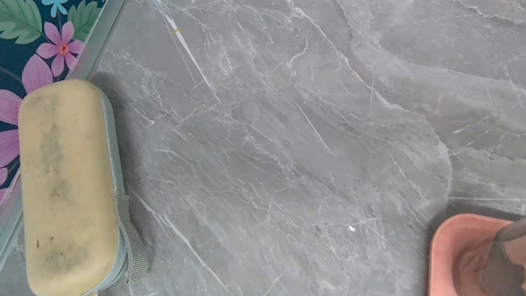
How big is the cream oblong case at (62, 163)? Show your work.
True size: about 17.4 cm
Opposite edges: (44, 86), (93, 293)
Apparent size = sqrt((93 - 44)^2 + (293 - 86)^2) = 213 px
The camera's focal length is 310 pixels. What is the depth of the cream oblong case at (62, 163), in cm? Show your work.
Depth = focal length * true size / apparent size = 310 * 17.4 / 213 = 25.3 cm
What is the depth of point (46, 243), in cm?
23.9
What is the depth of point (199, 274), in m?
0.271
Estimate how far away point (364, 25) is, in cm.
35.6
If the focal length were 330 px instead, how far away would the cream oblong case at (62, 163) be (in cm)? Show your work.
Depth = focal length * true size / apparent size = 330 * 17.4 / 213 = 27.0 cm
